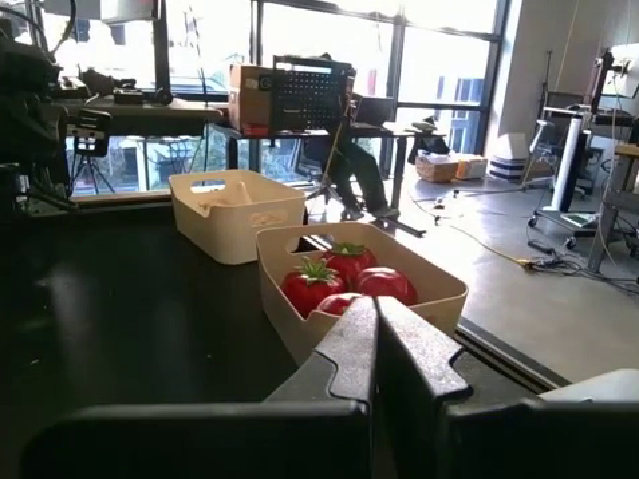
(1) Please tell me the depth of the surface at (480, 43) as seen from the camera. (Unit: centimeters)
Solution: I'd say 507.8 cm.
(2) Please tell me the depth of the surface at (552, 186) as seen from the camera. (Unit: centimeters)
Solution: I'd say 500.5 cm.
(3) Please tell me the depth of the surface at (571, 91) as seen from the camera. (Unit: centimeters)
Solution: I'd say 511.0 cm.
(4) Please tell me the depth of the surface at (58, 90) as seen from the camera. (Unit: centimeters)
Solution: I'd say 58.8 cm.
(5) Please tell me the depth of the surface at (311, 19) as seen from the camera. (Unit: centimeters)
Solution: I'd say 398.7 cm.
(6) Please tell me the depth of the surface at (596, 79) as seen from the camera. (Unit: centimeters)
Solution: I'd say 289.4 cm.
